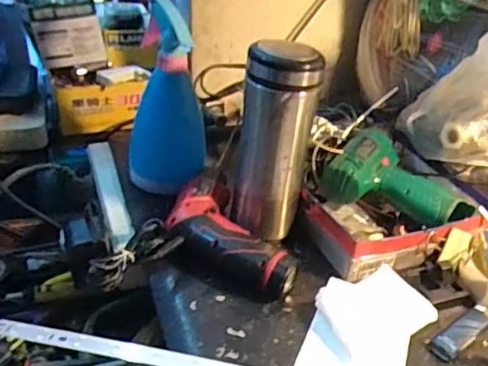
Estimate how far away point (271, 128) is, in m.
0.51
